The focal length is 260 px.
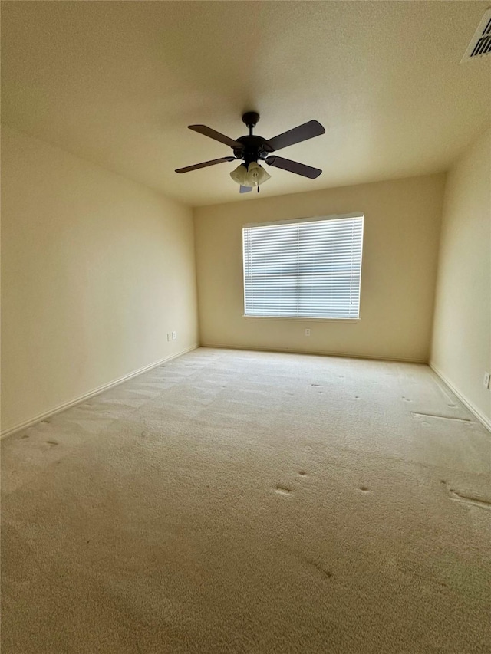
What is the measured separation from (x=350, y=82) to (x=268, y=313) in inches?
121

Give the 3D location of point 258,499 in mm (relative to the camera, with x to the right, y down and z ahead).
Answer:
(70, 961, 1459)

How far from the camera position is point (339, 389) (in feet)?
9.35

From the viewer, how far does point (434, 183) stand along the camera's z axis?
3.28 metres

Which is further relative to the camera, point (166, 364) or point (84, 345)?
point (166, 364)

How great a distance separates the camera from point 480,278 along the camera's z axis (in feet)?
7.61

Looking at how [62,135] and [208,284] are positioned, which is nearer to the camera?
[62,135]

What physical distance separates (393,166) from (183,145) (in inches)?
94.0

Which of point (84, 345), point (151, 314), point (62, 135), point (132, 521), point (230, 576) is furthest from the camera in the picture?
point (151, 314)

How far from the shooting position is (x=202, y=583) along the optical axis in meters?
1.06

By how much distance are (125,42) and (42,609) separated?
2586 millimetres

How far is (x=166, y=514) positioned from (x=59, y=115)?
2790 mm

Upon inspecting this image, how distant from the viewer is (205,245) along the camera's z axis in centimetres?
456

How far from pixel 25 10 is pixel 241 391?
2.88 metres

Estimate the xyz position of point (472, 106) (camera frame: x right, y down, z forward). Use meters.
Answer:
(1.68, -1.63, 1.94)

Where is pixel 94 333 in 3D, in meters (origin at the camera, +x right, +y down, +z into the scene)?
(-1.65, 0.07, 2.88)

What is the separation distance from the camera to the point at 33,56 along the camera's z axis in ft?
4.74

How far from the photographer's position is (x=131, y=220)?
3.27 meters

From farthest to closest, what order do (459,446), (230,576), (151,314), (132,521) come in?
(151,314)
(459,446)
(132,521)
(230,576)

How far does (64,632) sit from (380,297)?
412 centimetres

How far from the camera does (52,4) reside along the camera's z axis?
1179 mm

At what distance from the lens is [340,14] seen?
1263 mm
